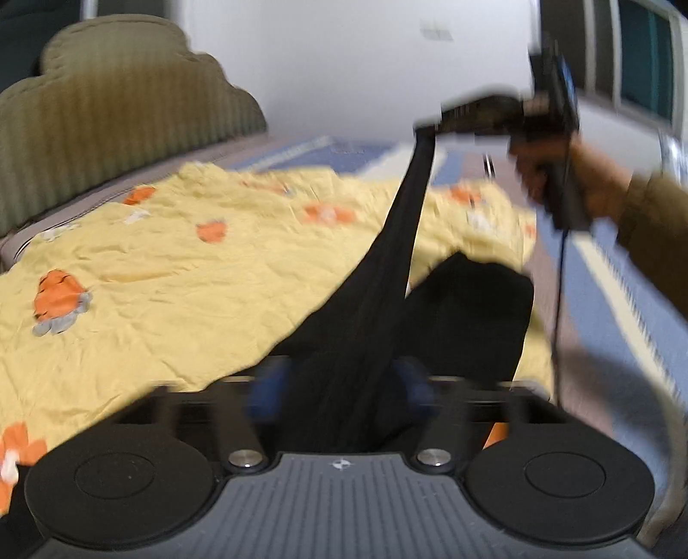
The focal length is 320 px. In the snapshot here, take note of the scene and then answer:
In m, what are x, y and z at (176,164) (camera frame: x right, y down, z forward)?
(-0.707, -0.521, 1.159)

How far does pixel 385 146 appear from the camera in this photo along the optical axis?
131.3 centimetres

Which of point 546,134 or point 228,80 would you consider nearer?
point 546,134

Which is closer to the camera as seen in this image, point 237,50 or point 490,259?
point 490,259

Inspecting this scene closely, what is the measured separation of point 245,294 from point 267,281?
0.03m

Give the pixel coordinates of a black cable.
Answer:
(560, 280)

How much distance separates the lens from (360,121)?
1.78 metres

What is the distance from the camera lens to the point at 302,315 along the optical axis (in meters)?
0.30

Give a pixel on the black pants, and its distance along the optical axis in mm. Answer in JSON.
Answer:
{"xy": [468, 310], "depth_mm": 310}

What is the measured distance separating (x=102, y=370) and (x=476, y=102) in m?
0.41

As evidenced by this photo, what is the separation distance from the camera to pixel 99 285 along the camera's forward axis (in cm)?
32.8

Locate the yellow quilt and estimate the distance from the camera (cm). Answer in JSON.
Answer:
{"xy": [171, 280], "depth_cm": 34.1}

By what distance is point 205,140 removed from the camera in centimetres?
148.8

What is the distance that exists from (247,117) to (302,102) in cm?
37.1

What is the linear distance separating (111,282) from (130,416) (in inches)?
14.02

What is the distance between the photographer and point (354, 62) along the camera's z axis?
1590 millimetres

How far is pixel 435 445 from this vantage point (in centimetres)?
6.3

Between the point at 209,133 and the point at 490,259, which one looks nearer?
the point at 490,259

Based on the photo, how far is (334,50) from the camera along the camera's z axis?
1.58 m

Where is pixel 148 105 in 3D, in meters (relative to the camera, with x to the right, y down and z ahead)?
(-0.879, -0.820, 1.085)
